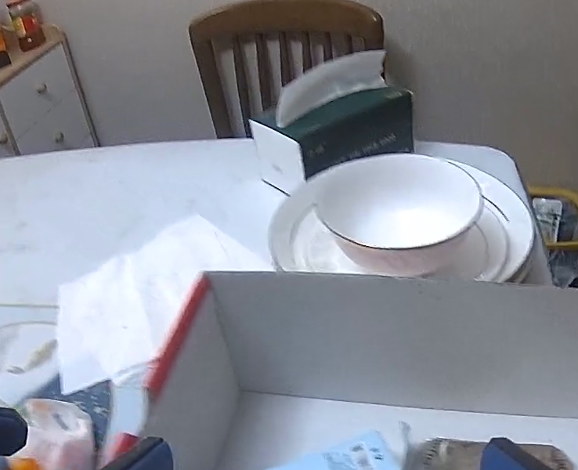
The point at (563, 32) appears at a camera distance of 111.4 centimeters.
The camera sees the point at (518, 333) at a depth of 30.2 centimeters.
Between the point at (104, 111) and the point at (507, 460), the one that comes first in depth is the point at (507, 460).
The photo places the point at (224, 208) at a depth of 59.3 centimeters.
Along the camera's viewing axis, the point at (243, 203) is 59.5 centimeters out.
